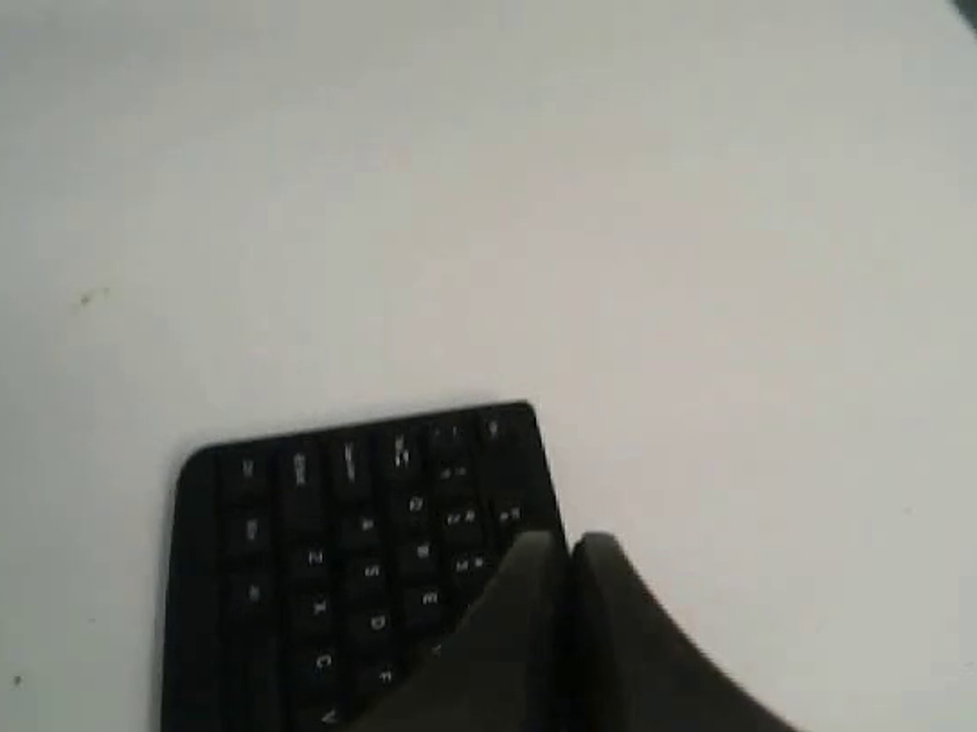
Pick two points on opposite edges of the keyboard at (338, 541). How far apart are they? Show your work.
Actual size ≈ 16.0 cm
Endpoints: (164, 666), (528, 407)
Apparent size = √((528 − 164)² + (666 − 407)²) = 447 px
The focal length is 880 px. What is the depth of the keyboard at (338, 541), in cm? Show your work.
Distance from the camera = focal length × actual size ÷ apparent size = 880 × 16.0 ÷ 447 = 31.5 cm
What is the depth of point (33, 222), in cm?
40.3
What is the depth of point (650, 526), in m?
0.364
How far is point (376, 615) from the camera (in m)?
0.307
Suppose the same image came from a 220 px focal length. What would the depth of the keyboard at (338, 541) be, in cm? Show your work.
Distance from the camera = focal length × actual size ÷ apparent size = 220 × 16.0 ÷ 447 = 7.9 cm
